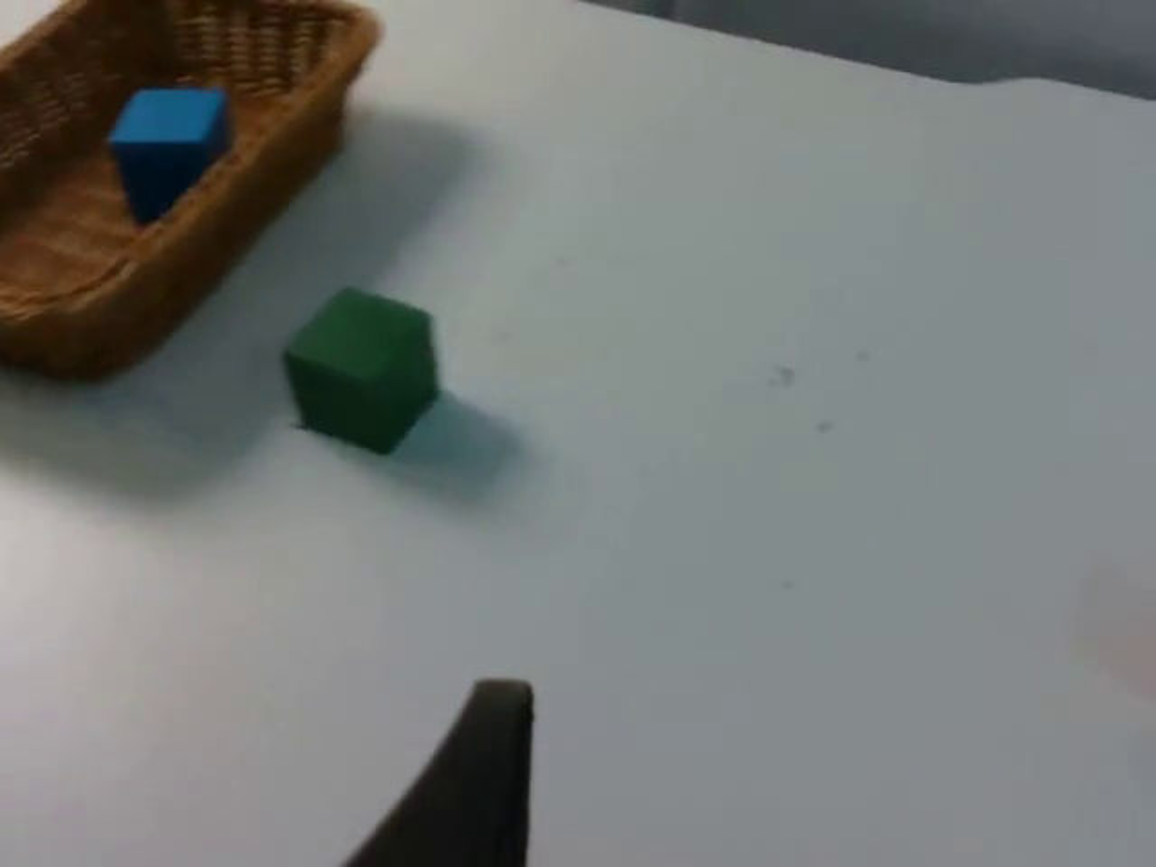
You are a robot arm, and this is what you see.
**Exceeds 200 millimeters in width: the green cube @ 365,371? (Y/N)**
N

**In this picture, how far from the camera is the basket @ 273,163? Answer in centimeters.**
59.7 centimeters

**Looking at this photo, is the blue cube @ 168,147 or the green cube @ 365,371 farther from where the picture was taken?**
the blue cube

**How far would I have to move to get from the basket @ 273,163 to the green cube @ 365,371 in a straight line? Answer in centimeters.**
18.1 centimeters

